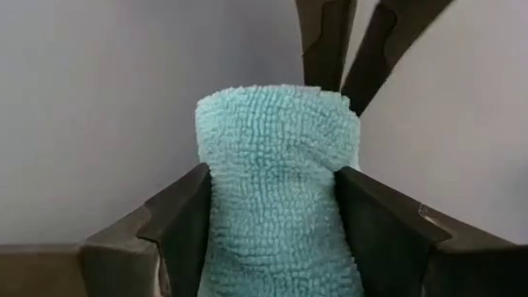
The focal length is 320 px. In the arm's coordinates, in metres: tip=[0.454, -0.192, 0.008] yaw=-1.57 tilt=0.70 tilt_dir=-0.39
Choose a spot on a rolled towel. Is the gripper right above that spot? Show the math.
Rolled towel: at (276, 181)
Going straight down, the gripper lands at: (272, 180)
Gap right in the image ≈ -0.006 m
Gap up in the image ≈ -0.003 m
Image right, in the arm's axes = (cos(yaw), sin(yaw)) = (cos(-1.57), sin(-1.57)) = (0.001, -1.000)
Image up, in the arm's axes = (-sin(yaw), cos(yaw)) = (1.000, 0.001)
Move = gap right * image right + gap up * image up = -0.006 * (0.001, -1.000) + (-0.003) * (1.000, 0.001) = (-0.003, 0.006) m
New position = tip + move = (0.454, -0.192) + (-0.003, 0.006) = (0.451, -0.186) m
Length of the move = sqrt((-0.003)^2 + 0.006^2) = 0.007 m
Lined up (within 0.02 m)? 0.007 < 0.02, so yes
